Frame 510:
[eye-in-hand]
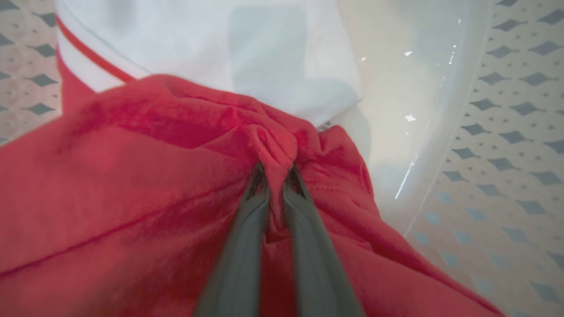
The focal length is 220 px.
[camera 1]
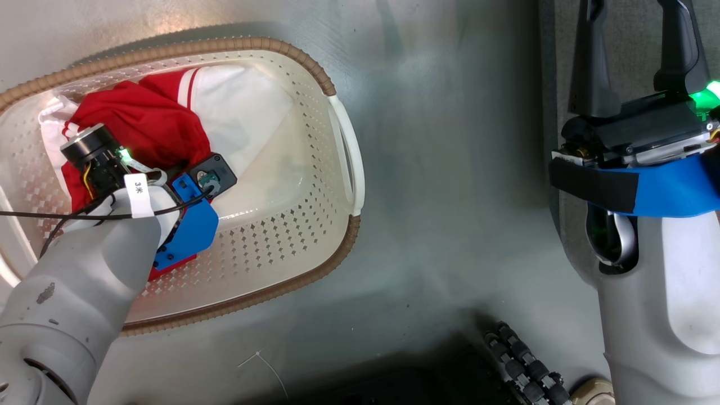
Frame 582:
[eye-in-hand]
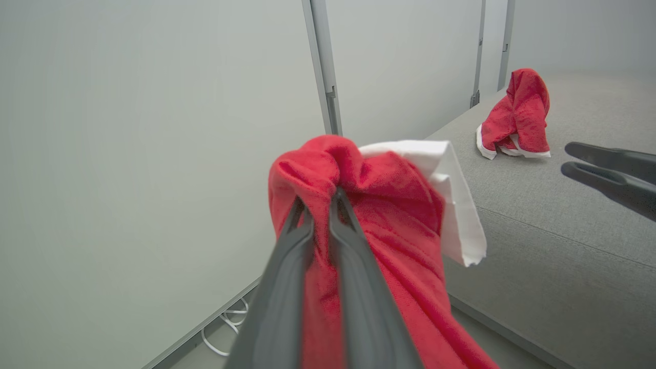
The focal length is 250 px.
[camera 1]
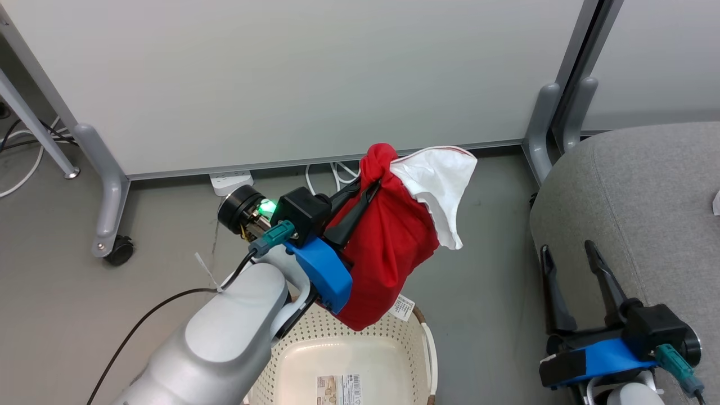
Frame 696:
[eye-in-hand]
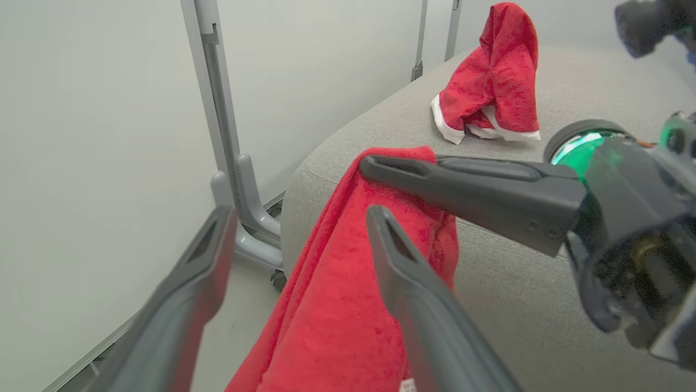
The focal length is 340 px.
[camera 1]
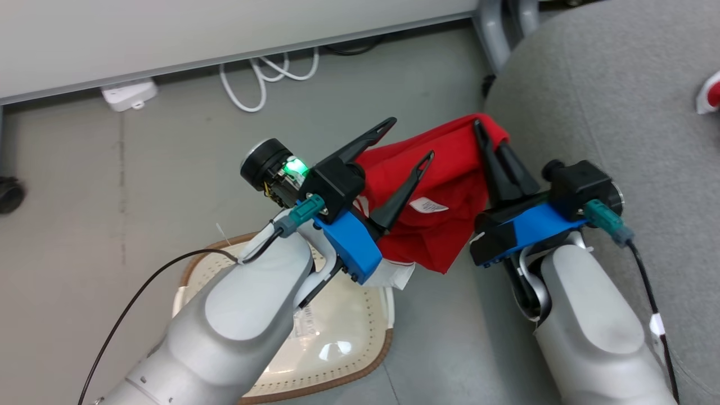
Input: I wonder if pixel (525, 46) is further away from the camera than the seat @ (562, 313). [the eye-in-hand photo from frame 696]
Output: Yes
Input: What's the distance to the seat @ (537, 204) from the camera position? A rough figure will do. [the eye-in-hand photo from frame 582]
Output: About 38 centimeters
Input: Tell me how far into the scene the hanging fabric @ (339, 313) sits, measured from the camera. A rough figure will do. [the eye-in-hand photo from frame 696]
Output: About 13 centimeters
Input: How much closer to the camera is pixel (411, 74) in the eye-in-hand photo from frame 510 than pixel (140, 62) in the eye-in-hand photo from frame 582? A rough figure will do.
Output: 29 centimeters
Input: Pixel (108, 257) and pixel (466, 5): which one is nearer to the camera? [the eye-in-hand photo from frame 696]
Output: Pixel (108, 257)
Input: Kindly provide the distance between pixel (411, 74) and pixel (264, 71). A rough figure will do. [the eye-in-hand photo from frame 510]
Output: About 8 centimeters
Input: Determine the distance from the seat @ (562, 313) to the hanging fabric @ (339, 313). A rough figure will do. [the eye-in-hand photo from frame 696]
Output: About 29 centimeters
